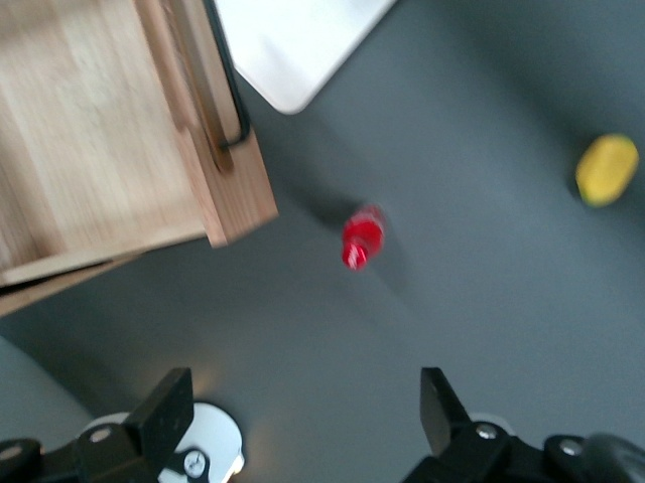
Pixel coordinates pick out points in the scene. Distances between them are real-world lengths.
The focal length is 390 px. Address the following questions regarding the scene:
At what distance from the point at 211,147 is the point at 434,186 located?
1.158ft

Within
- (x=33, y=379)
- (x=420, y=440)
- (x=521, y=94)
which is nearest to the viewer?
(x=521, y=94)

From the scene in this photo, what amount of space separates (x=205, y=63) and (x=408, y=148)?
32.1 centimetres

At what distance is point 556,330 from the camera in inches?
23.27

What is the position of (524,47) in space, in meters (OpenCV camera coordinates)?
(0.256, -0.253, 0.500)

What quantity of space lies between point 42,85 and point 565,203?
666mm

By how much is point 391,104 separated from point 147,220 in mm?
359

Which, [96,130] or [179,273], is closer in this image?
[96,130]

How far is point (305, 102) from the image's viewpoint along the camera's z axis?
57.0 cm

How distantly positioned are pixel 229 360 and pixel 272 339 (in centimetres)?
10.4

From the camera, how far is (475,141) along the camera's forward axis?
0.542m

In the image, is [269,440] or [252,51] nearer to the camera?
[252,51]

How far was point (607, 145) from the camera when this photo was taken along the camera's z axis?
481 mm

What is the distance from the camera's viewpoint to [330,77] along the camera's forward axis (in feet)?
1.825

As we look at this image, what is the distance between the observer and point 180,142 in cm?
30.1

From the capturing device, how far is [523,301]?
0.589 metres

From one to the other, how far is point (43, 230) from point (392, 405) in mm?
591

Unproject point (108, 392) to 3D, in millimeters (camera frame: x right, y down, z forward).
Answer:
(-464, 321, 815)

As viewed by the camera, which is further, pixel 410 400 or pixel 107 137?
pixel 410 400

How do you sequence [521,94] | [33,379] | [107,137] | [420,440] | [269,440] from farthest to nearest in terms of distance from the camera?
[33,379], [269,440], [420,440], [521,94], [107,137]

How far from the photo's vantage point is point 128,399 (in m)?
0.809

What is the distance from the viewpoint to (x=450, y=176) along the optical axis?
561 millimetres

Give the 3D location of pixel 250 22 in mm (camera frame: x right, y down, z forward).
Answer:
(-111, -316, 554)
